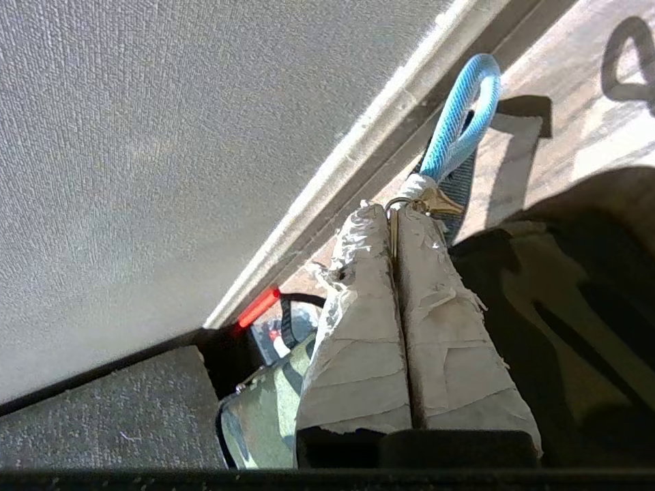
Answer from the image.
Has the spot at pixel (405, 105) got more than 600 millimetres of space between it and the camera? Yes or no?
No
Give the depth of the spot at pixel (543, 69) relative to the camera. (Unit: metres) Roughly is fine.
0.25 metres
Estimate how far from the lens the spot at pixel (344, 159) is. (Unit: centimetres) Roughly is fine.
32 centimetres
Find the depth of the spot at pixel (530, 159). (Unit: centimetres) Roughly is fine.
28 centimetres
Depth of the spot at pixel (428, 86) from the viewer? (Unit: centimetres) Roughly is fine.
26 centimetres
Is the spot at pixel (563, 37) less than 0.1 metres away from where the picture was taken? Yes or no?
No
